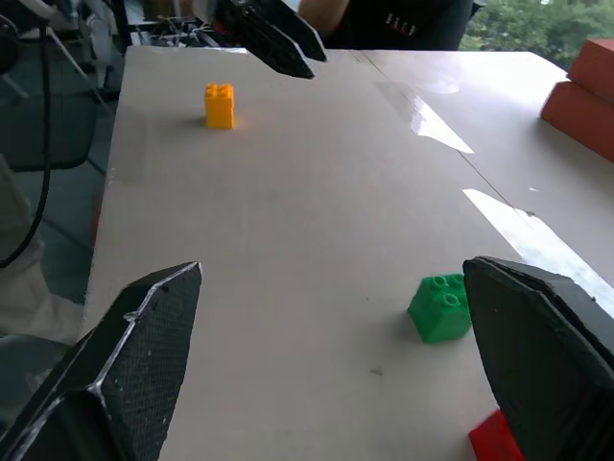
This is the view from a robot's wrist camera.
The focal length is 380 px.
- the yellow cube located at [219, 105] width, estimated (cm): 3.1
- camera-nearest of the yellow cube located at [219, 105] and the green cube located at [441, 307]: green cube
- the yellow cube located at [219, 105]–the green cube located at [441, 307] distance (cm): 31.8
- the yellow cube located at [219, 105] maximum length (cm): 4.9
